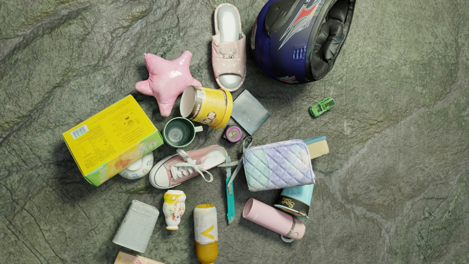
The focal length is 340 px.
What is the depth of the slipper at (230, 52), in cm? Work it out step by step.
Edge pixels: (228, 3), (228, 90)
Actual size parallel to the image plane ~ 26.8 cm
Size in pixels = 90 - 3 = 87 px
Distance from the camera = focal length * actual size / size in pixels = 340 * 26.8 / 87 = 104.7 cm
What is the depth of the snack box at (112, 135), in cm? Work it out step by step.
Edge pixels: (75, 163), (149, 119)
Actual size parallel to the image plane ~ 22.8 cm
Size in pixels = sqrt((149 - 75)**2 + (163 - 119)**2) = 86 px
Distance from the camera = focal length * actual size / size in pixels = 340 * 22.8 / 86 = 90.1 cm
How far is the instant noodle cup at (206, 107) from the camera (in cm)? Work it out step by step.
Edge pixels: (179, 107), (232, 107)
Actual size parallel to the image plane ~ 15.0 cm
Size in pixels = 232 - 179 = 53 px
Distance from the camera = focal length * actual size / size in pixels = 340 * 15.0 / 53 = 96.2 cm
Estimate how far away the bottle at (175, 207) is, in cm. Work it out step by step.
Edge pixels: (175, 190), (172, 230)
Actual size parallel to the image plane ~ 11.5 cm
Size in pixels = sqrt((175 - 172)**2 + (230 - 190)**2) = 40 px
Distance from the camera = focal length * actual size / size in pixels = 340 * 11.5 / 40 = 97.8 cm
